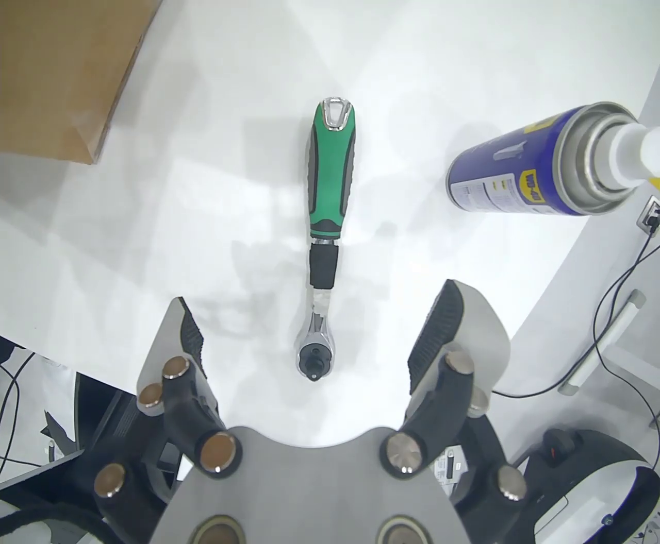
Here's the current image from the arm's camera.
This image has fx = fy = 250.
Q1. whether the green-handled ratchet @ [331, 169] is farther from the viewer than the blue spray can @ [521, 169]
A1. yes

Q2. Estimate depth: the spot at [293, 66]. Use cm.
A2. 16.0 centimetres

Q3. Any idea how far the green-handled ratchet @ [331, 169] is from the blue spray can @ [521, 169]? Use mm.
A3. 99 millimetres

